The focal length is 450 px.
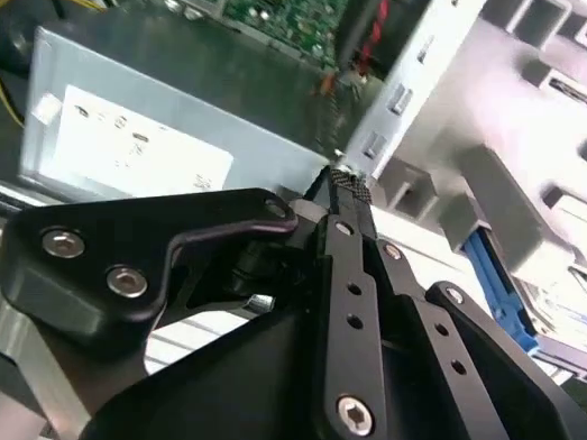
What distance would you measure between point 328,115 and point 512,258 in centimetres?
13.6

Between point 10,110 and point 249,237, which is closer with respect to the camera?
point 249,237

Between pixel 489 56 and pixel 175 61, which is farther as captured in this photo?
pixel 489 56

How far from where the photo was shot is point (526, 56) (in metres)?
0.318

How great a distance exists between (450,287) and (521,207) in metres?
0.191

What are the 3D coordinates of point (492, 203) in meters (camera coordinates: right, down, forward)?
(0.139, -0.011, 0.306)

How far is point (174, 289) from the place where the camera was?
0.308ft

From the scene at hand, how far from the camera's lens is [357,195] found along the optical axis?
15.7cm

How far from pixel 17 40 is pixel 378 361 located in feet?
1.237

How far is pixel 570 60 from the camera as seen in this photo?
31.5 cm

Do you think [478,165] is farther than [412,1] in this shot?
Yes

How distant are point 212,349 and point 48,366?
0.024 meters

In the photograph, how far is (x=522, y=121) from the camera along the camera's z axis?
34.3cm

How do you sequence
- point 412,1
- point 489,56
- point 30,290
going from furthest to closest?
point 489,56
point 412,1
point 30,290

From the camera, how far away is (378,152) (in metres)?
0.191

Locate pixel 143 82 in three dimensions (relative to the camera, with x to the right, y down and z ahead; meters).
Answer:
(-0.066, -0.060, 0.197)

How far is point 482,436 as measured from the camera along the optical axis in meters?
0.068

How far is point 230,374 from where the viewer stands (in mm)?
71

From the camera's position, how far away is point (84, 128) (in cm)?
21.0

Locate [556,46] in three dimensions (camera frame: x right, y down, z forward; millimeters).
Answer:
(189, -125, 311)

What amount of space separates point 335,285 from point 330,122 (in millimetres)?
171

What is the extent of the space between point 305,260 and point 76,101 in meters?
0.149

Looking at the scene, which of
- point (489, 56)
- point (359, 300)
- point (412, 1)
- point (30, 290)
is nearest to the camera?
point (30, 290)
